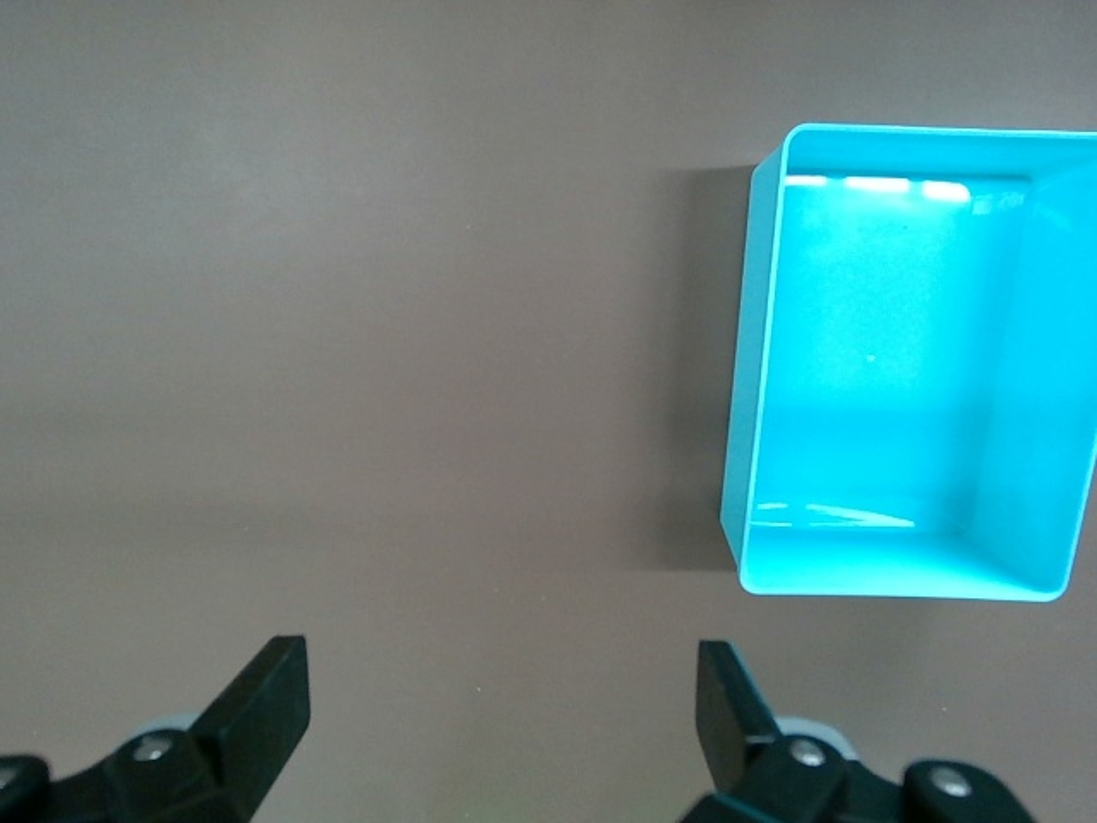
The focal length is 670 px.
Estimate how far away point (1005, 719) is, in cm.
61.8
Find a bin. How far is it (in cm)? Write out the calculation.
Pixel: (1012, 582)
Edges: (904, 597), (919, 127)
Apparent span = sqrt((919 - 904)^2 + (597 - 127)^2) = 470 px
Physical span: about 32.1 cm
Distance = focal length * physical span / apparent span = 670 * 32.1 / 470 = 45.8 cm
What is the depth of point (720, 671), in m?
0.13
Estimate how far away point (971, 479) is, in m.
0.56
